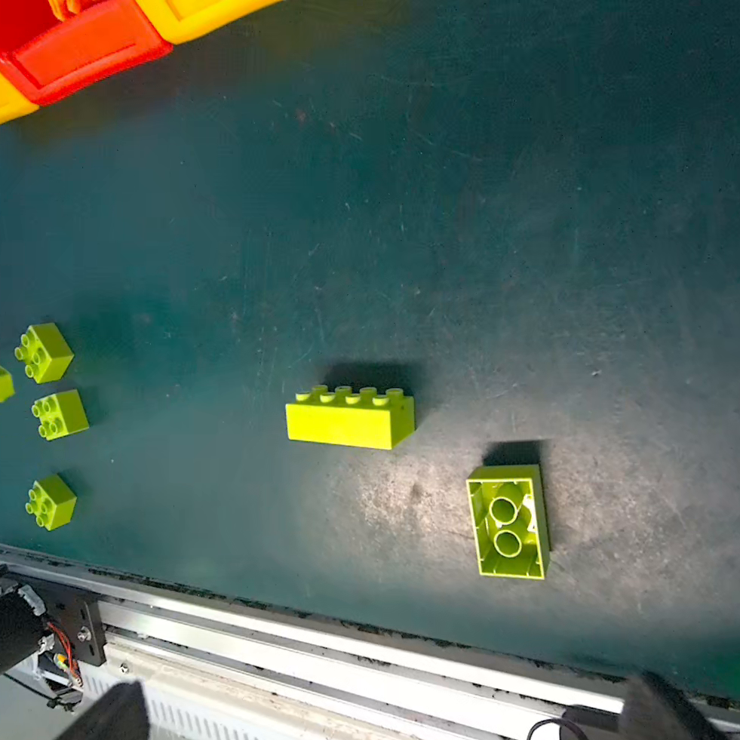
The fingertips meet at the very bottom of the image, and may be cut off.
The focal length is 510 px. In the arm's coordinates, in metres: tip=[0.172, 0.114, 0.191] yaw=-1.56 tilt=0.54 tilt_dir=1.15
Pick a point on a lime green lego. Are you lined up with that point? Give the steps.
Lime green lego: at (506, 488)
Spot straight below the gripper: (536, 440)
Offset right in the picture ≈ -0.009 m
Offset up in the picture ≈ -0.018 m
Picture right, in the arm's axes = (cos(yaw), sin(yaw)) = (cos(-1.56), sin(-1.56)) = (0.011, -1.000)
Picture up, in the arm's axes = (-sin(yaw), cos(yaw)) = (1.000, 0.011)
Move = offset right × picture right + offset up × picture up = -0.009 × (0.011, -1.000) + (-0.018) × (1.000, 0.011) = (-0.018, 0.009) m
Target = tip + move = (0.172, 0.114) + (-0.018, 0.009) = (0.154, 0.123) m
Distance to move = √((-0.018)² + 0.009²) = 0.02012 m
Lined up (within 0.02 m)? 0.02012 ≥ 0.02, so no
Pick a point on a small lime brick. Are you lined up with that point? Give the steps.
Small lime brick: at (43, 350)
Spot straight below the gripper: (536, 440)
Offset right in the picture ≈ -0.366 m
Offset up in the picture ≈ 0.023 m
Picture right, in the arm's axes = (cos(yaw), sin(yaw)) = (cos(-1.56), sin(-1.56)) = (0.011, -1.000)
Picture up, in the arm's axes = (-sin(yaw), cos(yaw)) = (1.000, 0.011)
Move = offset right × picture right + offset up × picture up = -0.366 × (0.011, -1.000) + 0.023 × (1.000, 0.011) = (0.019, 0.366) m
Target = tip + move = (0.172, 0.114) + (0.019, 0.366) = (0.191, 0.480) m
Distance to move = √(0.019² + 0.366²) = 0.366 m
Lined up (within 0.02 m)? 0.366 ≥ 0.02, so no
